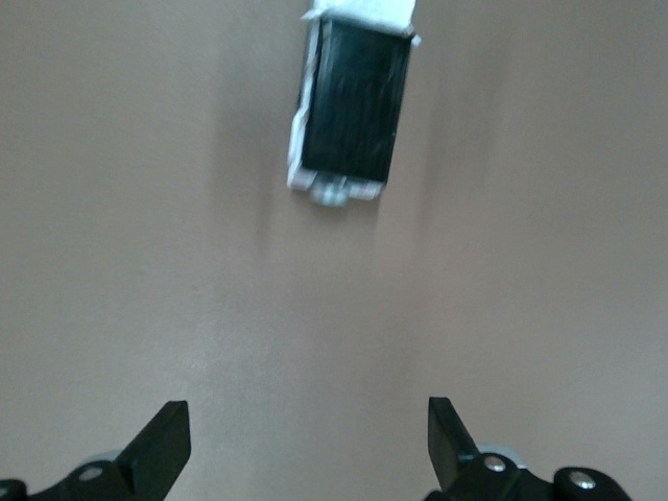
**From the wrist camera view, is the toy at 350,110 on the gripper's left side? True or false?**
False.

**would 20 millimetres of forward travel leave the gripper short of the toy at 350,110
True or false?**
True.

